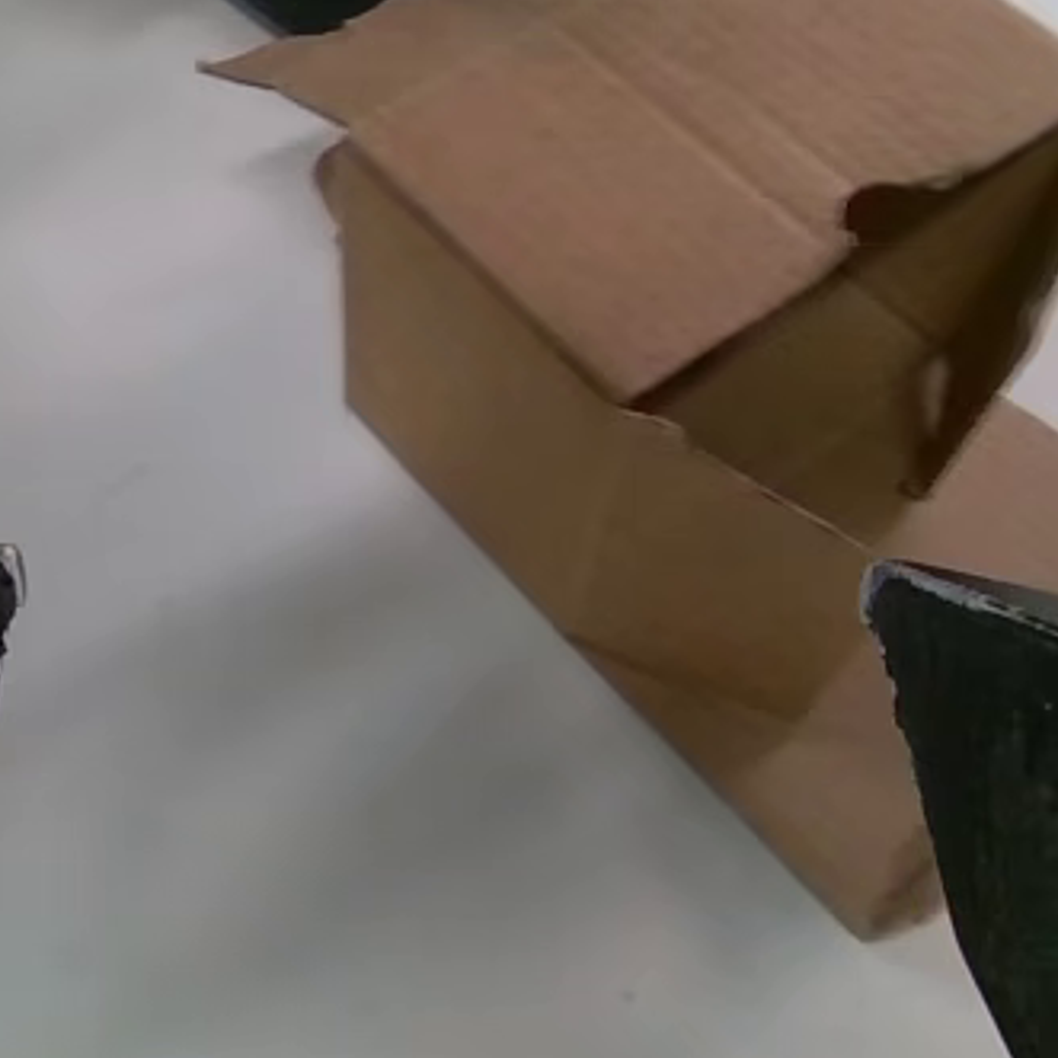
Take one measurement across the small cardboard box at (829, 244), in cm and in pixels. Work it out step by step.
Physical size ≈ 11.7 cm
Endpoints: (499, 560), (1047, 37)
Size in pixels = sqrt((1047 - 499)^2 + (560 - 37)^2) = 758 px
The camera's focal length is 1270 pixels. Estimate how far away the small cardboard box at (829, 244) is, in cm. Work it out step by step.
Depth = focal length * physical size / size in pixels = 1270 * 11.7 / 758 = 19.6 cm
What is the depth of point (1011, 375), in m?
0.204
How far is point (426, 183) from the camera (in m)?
0.183
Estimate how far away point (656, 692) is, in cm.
20.5
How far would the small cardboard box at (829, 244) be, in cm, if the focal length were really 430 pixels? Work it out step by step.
Depth = focal length * physical size / size in pixels = 430 * 11.7 / 758 = 6.6 cm
